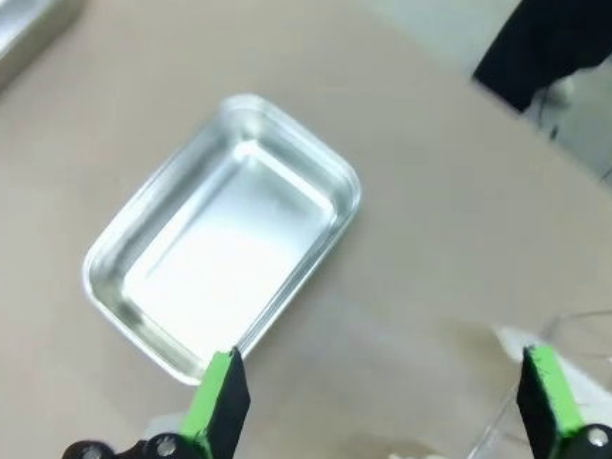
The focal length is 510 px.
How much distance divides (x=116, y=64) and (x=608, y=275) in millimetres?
484

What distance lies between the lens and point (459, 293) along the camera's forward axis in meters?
0.397

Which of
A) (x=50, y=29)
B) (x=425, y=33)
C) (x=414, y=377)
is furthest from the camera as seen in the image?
(x=425, y=33)

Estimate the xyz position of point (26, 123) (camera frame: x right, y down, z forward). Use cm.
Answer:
(-25.5, -9.1, 41.1)

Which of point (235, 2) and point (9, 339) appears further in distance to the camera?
point (235, 2)

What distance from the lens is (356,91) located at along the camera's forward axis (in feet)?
1.421

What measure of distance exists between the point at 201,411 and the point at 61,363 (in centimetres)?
30.2

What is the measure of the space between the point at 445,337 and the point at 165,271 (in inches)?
8.87

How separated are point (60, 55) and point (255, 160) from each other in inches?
8.67

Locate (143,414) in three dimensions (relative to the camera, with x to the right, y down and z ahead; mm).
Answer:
(-126, 142, 366)

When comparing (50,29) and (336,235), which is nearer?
(336,235)

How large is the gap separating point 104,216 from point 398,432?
28.9 centimetres

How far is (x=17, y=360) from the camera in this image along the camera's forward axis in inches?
14.47

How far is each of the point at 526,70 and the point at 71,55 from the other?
3.445 feet

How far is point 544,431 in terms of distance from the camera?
0.115 meters

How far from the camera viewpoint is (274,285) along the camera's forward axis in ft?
1.287

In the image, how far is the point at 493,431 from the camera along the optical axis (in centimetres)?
37.1

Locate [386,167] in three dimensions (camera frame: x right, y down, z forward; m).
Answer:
(0.066, -0.051, 0.418)

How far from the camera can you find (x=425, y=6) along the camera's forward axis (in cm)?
151.7

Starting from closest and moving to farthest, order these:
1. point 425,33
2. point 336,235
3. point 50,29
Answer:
point 336,235 → point 50,29 → point 425,33

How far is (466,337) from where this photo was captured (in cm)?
38.9

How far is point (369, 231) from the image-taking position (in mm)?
406

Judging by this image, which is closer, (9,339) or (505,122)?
(9,339)
